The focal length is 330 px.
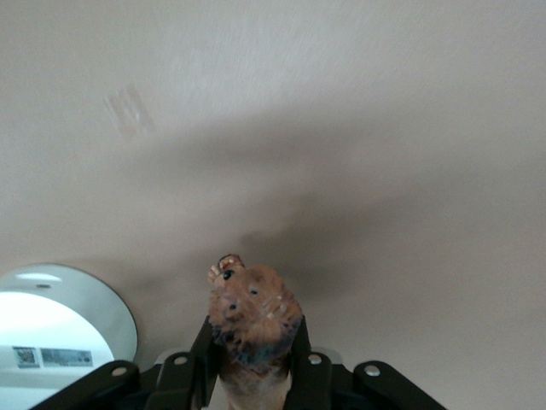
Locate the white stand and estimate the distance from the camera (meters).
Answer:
[60,312], 0.213 meters

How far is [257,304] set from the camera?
0.133 meters

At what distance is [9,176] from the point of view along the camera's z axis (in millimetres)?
220

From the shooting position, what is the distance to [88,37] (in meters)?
0.196

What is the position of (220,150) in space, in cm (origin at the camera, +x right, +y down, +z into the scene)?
(-3.6, -3.8, 21.7)

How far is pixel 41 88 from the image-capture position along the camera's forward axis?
204mm

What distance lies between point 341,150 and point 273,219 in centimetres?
6.6

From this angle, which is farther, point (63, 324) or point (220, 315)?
point (63, 324)

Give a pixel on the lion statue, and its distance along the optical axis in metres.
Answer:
[253,320], 0.131 metres

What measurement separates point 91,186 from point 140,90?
2.89 inches

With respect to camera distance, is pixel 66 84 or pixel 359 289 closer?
pixel 66 84

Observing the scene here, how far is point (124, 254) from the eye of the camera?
0.783 feet

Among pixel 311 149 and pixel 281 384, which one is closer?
pixel 281 384

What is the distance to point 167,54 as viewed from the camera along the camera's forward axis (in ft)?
0.653

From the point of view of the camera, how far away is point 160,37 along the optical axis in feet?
0.644

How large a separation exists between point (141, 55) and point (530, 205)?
0.278 meters

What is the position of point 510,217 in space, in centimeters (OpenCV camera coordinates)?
(16.8, 0.6, 23.4)

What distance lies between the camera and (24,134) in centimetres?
21.2

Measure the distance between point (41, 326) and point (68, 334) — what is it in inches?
0.70
